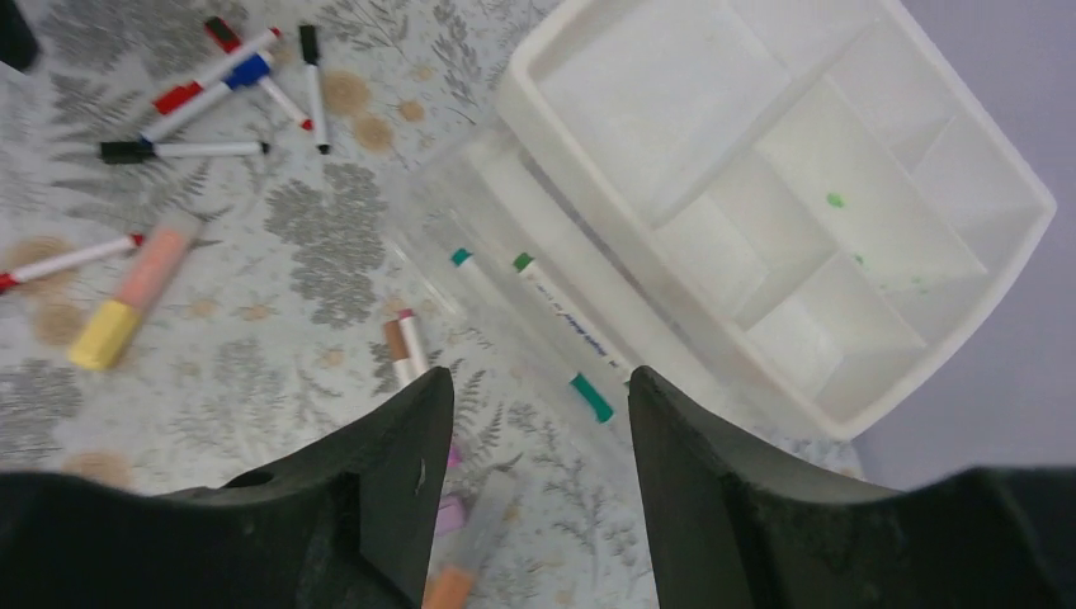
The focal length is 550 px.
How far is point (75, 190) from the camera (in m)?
0.37
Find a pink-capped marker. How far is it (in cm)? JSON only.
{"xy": [124, 244], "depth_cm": 36.7}
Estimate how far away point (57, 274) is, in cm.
35.9
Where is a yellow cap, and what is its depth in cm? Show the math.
Pixel: (99, 348)
Edges: (84, 367), (126, 306)
Size in the image = sqrt((126 - 84)**2 + (367 - 306)**2) = 74 px
Physical size ~ 4.4 cm
Depth = focal length * physical size / size in the image = 550 * 4.4 / 74 = 32.7 cm
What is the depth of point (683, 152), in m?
0.28
